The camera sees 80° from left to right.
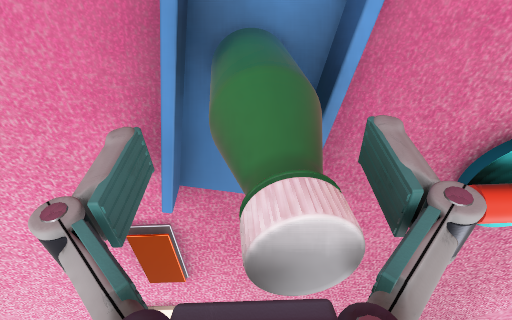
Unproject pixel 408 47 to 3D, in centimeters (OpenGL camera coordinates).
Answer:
(11.2, 8.3, -22.5)

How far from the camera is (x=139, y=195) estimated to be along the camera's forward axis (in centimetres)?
12.6

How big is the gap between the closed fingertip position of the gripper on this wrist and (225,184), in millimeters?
172

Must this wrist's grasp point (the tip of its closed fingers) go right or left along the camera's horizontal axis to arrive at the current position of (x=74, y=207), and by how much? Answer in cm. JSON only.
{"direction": "left", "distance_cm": 5.5}

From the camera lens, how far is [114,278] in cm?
7.6

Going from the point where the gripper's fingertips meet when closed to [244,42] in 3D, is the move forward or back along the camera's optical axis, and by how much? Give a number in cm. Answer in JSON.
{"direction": "forward", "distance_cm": 3.7}

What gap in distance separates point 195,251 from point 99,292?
0.32 m

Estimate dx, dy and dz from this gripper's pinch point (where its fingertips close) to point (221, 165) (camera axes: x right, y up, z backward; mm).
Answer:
(-32, -12, -150)

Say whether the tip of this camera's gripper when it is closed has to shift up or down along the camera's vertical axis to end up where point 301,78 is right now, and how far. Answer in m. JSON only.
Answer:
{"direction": "up", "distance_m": 0.030}

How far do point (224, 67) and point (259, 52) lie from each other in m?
0.02

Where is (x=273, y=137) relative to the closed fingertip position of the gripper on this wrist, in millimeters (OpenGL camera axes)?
(7, 1, 29)

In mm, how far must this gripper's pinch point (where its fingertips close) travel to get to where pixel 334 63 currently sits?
102

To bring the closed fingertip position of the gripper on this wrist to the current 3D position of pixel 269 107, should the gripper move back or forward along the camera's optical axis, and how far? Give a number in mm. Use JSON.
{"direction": "back", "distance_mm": 19}

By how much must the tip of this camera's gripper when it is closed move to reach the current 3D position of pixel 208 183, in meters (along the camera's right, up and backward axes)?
(-0.046, -0.030, -0.165)

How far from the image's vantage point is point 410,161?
0.339ft

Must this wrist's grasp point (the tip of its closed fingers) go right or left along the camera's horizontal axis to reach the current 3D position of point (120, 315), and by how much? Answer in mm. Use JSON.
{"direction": "left", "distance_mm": 33}

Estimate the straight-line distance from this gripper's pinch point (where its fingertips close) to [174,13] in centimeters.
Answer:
9.2

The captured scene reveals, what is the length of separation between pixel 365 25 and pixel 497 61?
13.5 cm

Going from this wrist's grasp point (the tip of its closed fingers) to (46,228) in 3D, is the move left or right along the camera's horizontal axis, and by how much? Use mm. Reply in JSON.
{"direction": "left", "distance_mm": 60}

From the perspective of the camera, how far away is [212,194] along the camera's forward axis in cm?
32.3
